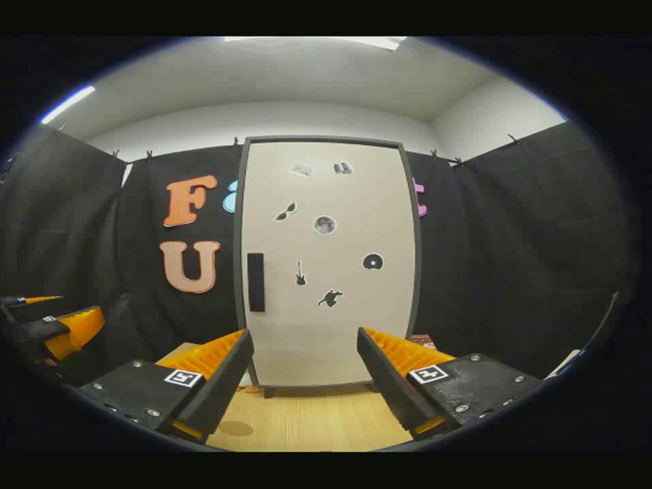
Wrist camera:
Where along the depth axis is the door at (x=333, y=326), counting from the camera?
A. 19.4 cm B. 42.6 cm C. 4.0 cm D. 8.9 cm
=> B.
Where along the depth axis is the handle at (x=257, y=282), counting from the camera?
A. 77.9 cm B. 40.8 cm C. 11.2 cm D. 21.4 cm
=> B.
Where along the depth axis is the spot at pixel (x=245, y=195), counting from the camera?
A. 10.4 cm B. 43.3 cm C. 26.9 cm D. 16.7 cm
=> B.
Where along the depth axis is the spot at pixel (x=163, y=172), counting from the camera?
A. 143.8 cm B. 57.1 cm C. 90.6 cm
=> C.
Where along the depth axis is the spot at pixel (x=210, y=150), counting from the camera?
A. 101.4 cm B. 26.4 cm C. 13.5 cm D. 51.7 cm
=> A.
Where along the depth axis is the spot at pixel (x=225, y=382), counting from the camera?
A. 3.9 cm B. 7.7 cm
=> B.
